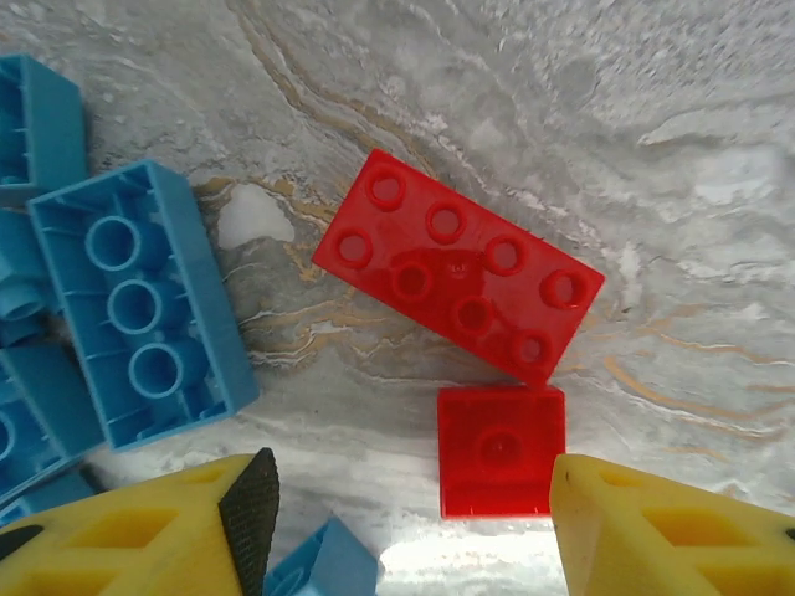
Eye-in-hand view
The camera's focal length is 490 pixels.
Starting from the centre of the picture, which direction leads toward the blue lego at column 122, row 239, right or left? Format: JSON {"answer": "left"}
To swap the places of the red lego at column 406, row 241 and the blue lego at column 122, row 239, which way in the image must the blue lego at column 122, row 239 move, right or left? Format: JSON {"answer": "right"}
